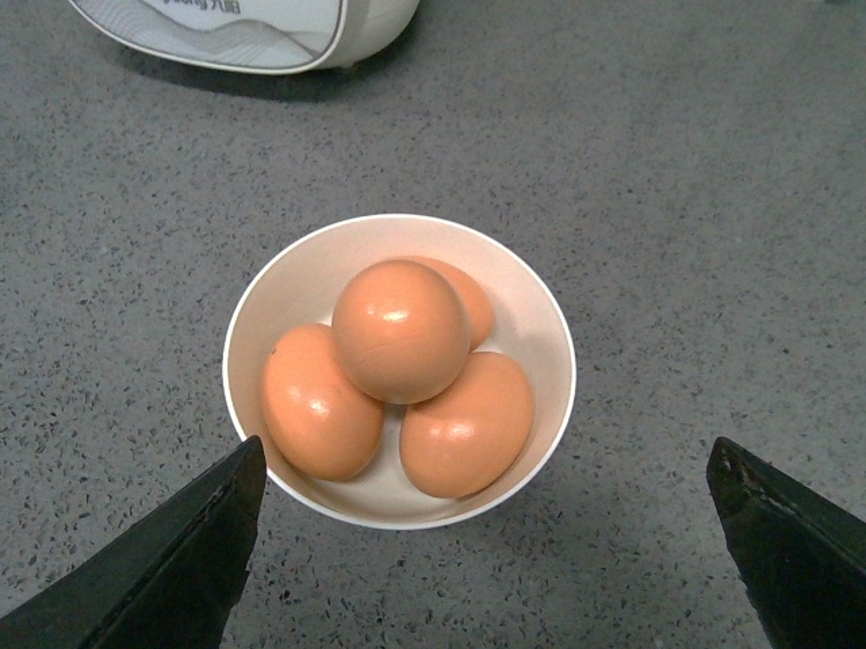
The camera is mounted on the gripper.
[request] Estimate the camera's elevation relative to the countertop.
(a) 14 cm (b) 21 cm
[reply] (b) 21 cm
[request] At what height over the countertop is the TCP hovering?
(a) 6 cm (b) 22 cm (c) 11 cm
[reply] (c) 11 cm
